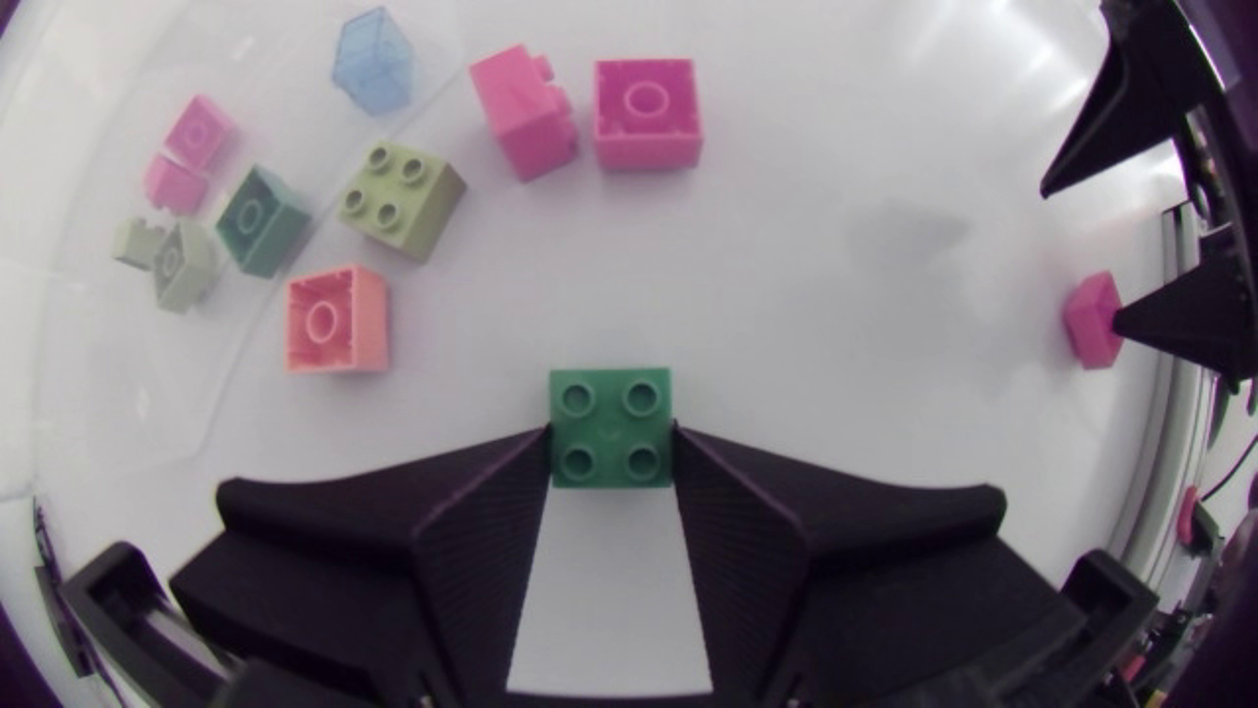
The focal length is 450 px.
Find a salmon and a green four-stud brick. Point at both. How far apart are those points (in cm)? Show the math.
Salmon: pixel (337, 321), depth ≈ 11.9 cm
Green four-stud brick: pixel (612, 425), depth ≈ 10.2 cm
Difference across the image ≈ 8.8 cm
Depth difference = 11.9 - 10.2 = 1.7 cm
Distance = √(difference across the image² + depth difference²) = √(8.8² + 1.7²) = 9.0 cm
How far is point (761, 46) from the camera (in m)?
0.145
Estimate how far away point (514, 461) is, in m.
0.077
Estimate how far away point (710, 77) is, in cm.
14.4
